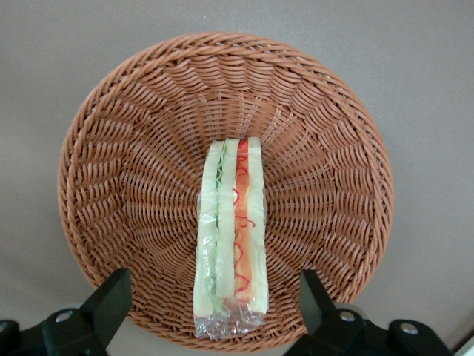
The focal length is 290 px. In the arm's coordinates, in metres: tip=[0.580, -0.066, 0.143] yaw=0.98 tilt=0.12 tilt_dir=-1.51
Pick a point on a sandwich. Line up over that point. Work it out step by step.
Sandwich: pixel (230, 236)
Spot straight below the gripper: (225, 247)
Offset right in the image ≈ 0.003 m
Offset up in the image ≈ 0.004 m
Image right, in the arm's axes = (cos(yaw), sin(yaw)) = (cos(0.98), sin(0.98)) = (0.557, 0.830)
Image up, in the arm's axes = (-sin(yaw), cos(yaw)) = (-0.830, 0.557)
Move = offset right × image right + offset up × image up = 0.003 × (0.557, 0.830) + 0.004 × (-0.830, 0.557) = (-0.002, 0.005) m
Target = tip + move = (0.580, -0.066) + (-0.002, 0.005) = (0.578, -0.061) m
Length of the move = √((-0.002)² + 0.005²) = 0.005 m
Lined up to begin with (within 0.02 m)? 0.005 < 0.02, so yes
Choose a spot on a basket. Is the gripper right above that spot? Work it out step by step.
Basket: pixel (118, 193)
Spot straight below the gripper: (225, 247)
Offset right in the image ≈ -0.124 m
Offset up in the image ≈ 0.009 m
Image right, in the arm's axes = (cos(yaw), sin(yaw)) = (cos(0.98), sin(0.98)) = (0.557, 0.830)
Image up, in the arm's axes = (-sin(yaw), cos(yaw)) = (-0.830, 0.557)
Move = offset right × image right + offset up × image up = -0.124 × (0.557, 0.830) + 0.009 × (-0.830, 0.557) = (-0.077, -0.098) m
Target = tip + move = (0.580, -0.066) + (-0.077, -0.098) = (0.503, -0.164) m
Length of the move = √((-0.077)² + (-0.098)²) = 0.125 m
Lined up (within 0.02 m)? 0.125 ≥ 0.02, so no
